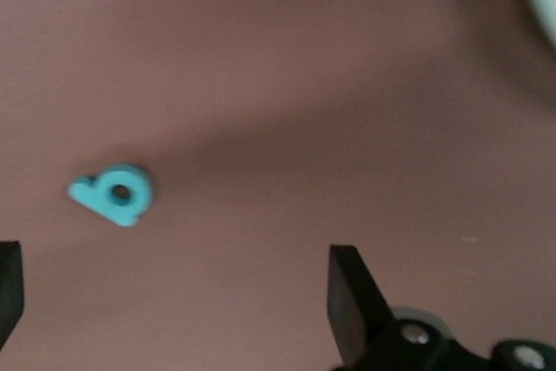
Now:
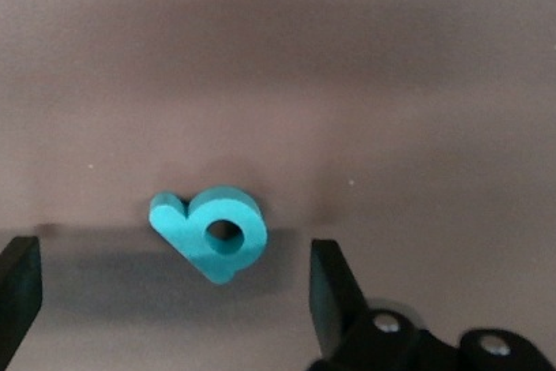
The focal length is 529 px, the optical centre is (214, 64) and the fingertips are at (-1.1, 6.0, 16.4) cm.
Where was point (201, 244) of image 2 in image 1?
[106, 202]
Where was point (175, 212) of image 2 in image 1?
[86, 186]
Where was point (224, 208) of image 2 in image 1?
[116, 177]
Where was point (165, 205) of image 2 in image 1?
[79, 183]
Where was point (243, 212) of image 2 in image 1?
[128, 177]
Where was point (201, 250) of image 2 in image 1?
[106, 206]
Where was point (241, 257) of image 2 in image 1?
[136, 206]
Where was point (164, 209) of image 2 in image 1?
[78, 186]
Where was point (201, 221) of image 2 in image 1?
[103, 188]
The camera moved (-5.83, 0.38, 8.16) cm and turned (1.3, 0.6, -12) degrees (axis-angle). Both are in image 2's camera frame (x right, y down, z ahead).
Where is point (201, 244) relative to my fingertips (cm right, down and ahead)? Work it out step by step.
Same point in image 1: (106, 202)
Lens distortion: small
Without the rotation = (106, 202) rotated by (-1.3, -0.6, 12) degrees = (72, 189)
Disparity in x = 72 - 201 = -129 px
Pixels from centre = 72 - 214 = -142 px
Depth = (focal length × move right - pixels from centre × move ahead) / disparity = (529 × (-5.83) - (-142) × 8.16) / (-129) = (-3084.07 - (-1158.72)) / (-129) = -1925.35 / (-129) = 14.9 cm
Right of the camera = (x - centre x) × depth / focal length = (201 - 214) × 14.9 / 529 = -0.4 cm
Down from the camera = (y - centre y) × depth / focal length = (244 - 64) × 14.9 / 529 = 5.1 cm
Offset = (right, down, depth) - fingertips = (-0.4, 5.1, 14.9) - (-1.1, 6.0, 16.4) = (0.7, -0.9, -1.5) cm
Between the fingers? maybe
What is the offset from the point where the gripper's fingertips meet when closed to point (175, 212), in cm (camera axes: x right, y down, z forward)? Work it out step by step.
Same point in image 1: (86, 186)
Lens distortion: small
Without the rotation = (86, 186) rotated by (-1.3, -0.6, 12) degrees = (55, 169)
Disparity in x = 55 - 175 = -120 px
Pixels from centre = 55 - 214 = -159 px
Depth = (focal length × move right - pixels from centre × move ahead) / disparity = (529 × (-5.83) - (-159) × 8.16) / (-120) = (-3084.07 - (-1297.44)) / (-120) = -1786.63 / (-120) = 14.9 cm
Right of the camera = (x - centre x) × depth / focal length = (175 - 214) × 14.9 / 529 = -1.1 cm
Down from the camera = (y - centre y) × depth / focal length = (212 - 64) × 14.9 / 529 = 4.2 cm
Offset = (right, down, depth) - fingertips = (-1.1, 4.2, 14.9) - (-1.1, 6.0, 16.4) = (0.0, -1.8, -1.5) cm
Between the fingers? no
